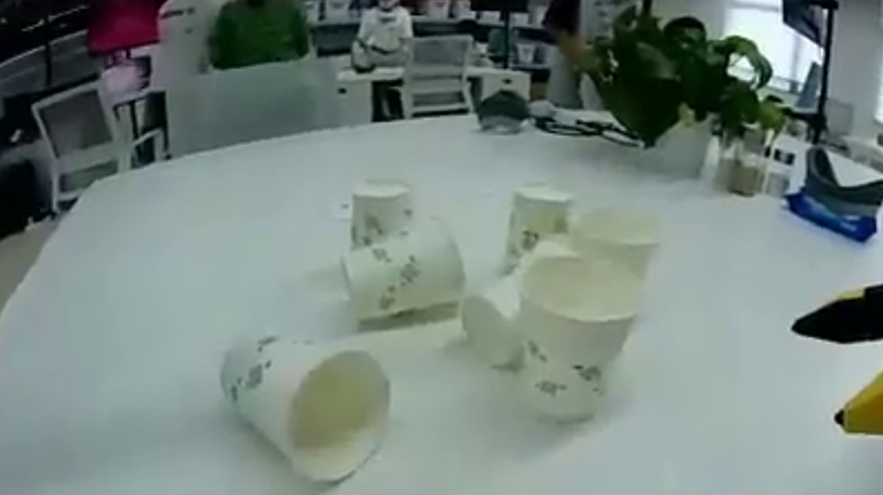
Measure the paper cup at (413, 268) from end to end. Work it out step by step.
Actual size: about 8.7 cm
Edge pixels: (346, 283), (459, 259)
Size in the image = sqrt((459 - 346)^2 + (283 - 259)^2) = 116 px
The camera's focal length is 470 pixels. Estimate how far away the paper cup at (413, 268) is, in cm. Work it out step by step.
Depth = focal length * actual size / size in the image = 470 * 8.7 / 116 = 35.2 cm
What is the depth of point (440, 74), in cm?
282.1
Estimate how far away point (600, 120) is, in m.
1.22
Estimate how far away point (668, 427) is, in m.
0.28
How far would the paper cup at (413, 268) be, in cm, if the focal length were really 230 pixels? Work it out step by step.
Depth = focal length * actual size / size in the image = 230 * 8.7 / 116 = 17.2 cm
